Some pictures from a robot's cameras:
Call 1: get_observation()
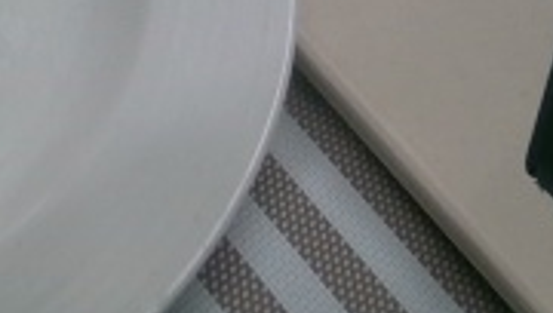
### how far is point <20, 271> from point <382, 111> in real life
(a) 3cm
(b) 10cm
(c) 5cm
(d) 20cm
b

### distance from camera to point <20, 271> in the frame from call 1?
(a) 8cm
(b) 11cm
b

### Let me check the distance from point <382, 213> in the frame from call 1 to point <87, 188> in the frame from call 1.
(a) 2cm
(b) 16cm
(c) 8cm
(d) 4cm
c

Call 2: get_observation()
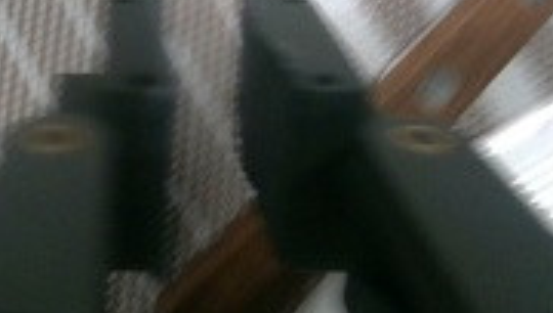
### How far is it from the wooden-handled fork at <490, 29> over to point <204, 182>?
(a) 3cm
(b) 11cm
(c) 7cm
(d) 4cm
c

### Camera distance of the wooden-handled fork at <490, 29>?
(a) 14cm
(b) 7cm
a

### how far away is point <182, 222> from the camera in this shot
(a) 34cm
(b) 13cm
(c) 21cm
b

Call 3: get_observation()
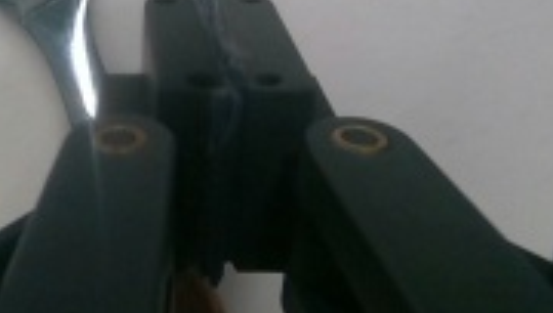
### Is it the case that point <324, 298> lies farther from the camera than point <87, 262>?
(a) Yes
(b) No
a

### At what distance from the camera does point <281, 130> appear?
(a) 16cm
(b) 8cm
b

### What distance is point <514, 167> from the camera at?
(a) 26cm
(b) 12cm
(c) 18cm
b

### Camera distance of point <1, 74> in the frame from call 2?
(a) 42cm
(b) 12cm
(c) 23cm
b

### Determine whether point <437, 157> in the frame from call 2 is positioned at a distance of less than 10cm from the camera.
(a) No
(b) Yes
b

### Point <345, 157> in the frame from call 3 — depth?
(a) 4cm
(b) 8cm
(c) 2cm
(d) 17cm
b

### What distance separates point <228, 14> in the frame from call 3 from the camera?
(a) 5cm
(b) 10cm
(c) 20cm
b

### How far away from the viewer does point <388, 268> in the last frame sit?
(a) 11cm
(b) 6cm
b

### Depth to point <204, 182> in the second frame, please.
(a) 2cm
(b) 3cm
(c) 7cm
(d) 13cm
d

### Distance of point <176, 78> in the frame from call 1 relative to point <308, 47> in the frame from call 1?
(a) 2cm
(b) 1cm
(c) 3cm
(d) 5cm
d

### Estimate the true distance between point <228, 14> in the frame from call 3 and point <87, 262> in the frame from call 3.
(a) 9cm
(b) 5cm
b

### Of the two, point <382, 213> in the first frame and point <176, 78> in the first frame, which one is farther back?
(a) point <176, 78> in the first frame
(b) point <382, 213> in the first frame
b

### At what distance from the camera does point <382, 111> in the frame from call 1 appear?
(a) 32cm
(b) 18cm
b

